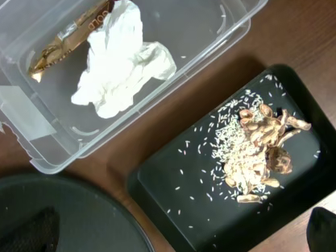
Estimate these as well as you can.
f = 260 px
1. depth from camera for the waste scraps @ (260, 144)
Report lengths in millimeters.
367 mm
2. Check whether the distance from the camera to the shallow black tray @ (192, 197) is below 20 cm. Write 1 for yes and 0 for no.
0
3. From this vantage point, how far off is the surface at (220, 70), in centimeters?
37.0 cm
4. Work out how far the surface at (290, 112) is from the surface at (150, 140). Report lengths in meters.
0.206 m
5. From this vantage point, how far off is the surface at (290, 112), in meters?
0.363 m
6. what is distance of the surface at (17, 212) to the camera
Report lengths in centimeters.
41.1 cm
